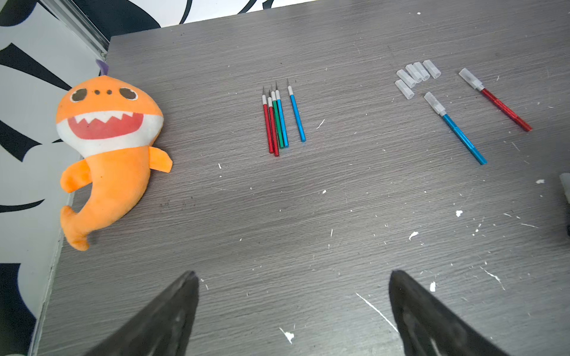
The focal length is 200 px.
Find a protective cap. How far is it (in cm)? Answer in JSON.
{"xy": [466, 74], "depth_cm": 37.1}
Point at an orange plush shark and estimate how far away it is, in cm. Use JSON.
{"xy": [109, 119], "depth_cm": 27.8}
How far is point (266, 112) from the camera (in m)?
0.364
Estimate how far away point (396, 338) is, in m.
0.235
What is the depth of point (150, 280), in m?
0.273
